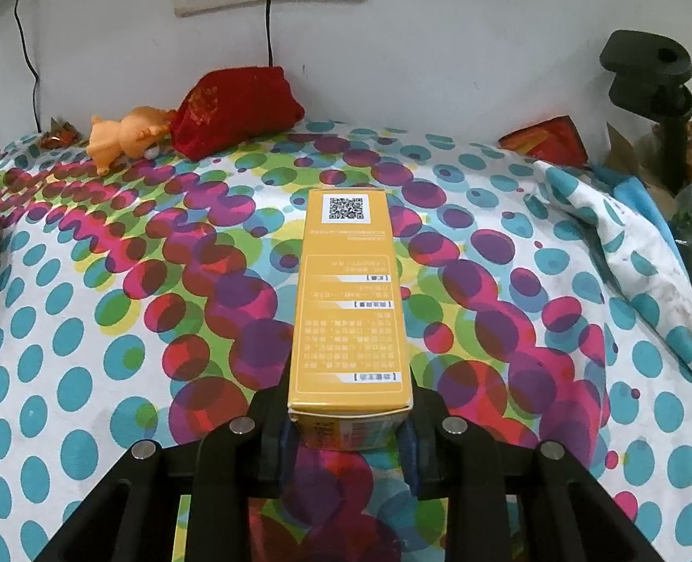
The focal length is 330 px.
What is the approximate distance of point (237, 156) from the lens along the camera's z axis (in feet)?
0.763

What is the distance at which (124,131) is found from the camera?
0.205m

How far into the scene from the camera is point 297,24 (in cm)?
20.5

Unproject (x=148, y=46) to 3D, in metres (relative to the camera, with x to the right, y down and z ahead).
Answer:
(-0.188, -0.223, 0.215)

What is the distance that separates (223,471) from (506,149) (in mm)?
307

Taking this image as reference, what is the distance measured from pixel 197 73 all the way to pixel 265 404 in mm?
296

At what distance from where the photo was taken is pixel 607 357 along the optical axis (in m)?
0.131

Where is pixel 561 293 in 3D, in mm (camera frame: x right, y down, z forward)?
(117, 7, 153)

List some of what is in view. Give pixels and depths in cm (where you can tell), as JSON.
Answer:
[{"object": "orange toy animal", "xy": [124, 136], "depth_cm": 20.6}, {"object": "dotted tablecloth", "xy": [79, 344], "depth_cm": 12.8}, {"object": "black clamp stand", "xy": [656, 96]}, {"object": "long yellow box", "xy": [348, 301], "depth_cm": 9.5}, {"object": "red pouch", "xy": [235, 107], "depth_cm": 21.3}]

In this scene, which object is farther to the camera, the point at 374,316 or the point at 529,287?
the point at 529,287

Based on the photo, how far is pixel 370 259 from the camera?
0.105 m

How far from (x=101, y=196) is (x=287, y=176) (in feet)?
0.513

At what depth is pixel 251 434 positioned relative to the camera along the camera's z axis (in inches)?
2.90

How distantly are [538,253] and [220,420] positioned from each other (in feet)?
0.618

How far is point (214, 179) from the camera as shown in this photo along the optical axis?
0.213 metres

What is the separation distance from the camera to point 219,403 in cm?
11.9

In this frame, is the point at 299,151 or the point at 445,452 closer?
the point at 445,452

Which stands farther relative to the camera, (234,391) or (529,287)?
(529,287)
